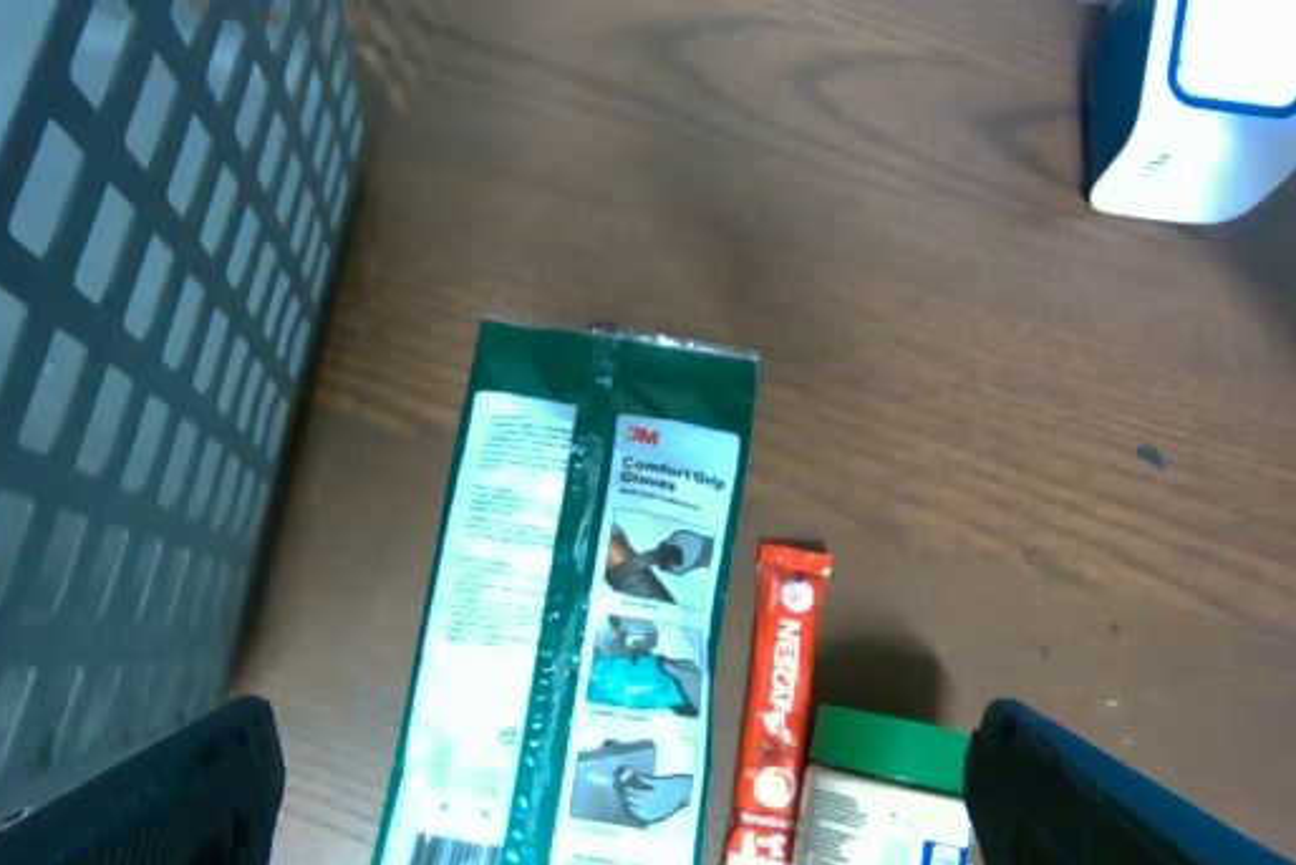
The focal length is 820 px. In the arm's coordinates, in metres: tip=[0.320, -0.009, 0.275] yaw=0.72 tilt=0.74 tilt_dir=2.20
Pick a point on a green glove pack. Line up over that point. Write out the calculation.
Green glove pack: pixel (548, 785)
Going straight down, the gripper lands at: (565, 705)
Error right in the picture: about -0.007 m
Error up in the picture: about -0.032 m
Picture right, in the arm's axes = (cos(yaw), sin(yaw)) = (cos(0.72), sin(0.72)) = (0.752, 0.659)
Picture up, in the arm's axes = (-sin(yaw), cos(yaw)) = (-0.659, 0.752)
Move = error right * picture right + error up * picture up = -0.007 * (0.752, 0.659) + (-0.032) * (-0.659, 0.752) = (0.016, -0.029) m
New position = tip + move = (0.320, -0.009) + (0.016, -0.029) = (0.336, -0.038) m
Distance to move = sqrt(0.016^2 + (-0.029)^2) = 0.033 m
Lined up before moving (within 0.02 m)? 0.033 >= 0.02, so no
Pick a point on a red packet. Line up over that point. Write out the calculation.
Red packet: pixel (795, 568)
Going straight down, the gripper lands at: (565, 705)
Error right in the picture: about 0.104 m
Error up in the picture: about 0.061 m
Picture right, in the arm's axes = (cos(yaw), sin(yaw)) = (cos(0.72), sin(0.72)) = (0.752, 0.659)
Picture up, in the arm's axes = (-sin(yaw), cos(yaw)) = (-0.659, 0.752)
Move = error right * picture right + error up * picture up = 0.104 * (0.752, 0.659) + 0.061 * (-0.659, 0.752) = (0.038, 0.114) m
New position = tip + move = (0.320, -0.009) + (0.038, 0.114) = (0.358, 0.105) m
Distance to move = sqrt(0.038^2 + 0.114^2) = 0.120 m
Lined up before moving (within 0.02 m)? 0.120 >= 0.02, so no
